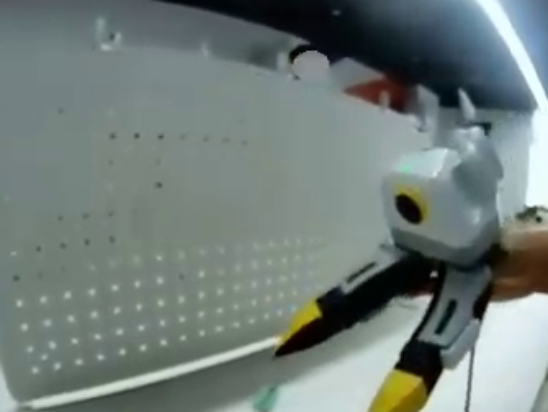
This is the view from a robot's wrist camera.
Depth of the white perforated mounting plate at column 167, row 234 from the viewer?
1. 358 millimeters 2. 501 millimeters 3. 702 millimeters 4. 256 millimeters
1.

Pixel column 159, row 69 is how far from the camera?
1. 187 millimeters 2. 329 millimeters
2.

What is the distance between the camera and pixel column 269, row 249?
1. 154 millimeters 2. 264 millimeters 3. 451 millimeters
3.

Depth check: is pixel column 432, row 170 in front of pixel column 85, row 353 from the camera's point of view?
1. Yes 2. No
1.

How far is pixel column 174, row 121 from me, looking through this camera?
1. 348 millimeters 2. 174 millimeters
1.

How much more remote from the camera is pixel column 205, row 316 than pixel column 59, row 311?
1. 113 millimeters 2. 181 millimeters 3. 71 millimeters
1.

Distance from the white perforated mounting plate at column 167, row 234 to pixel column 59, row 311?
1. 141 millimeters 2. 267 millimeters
1.

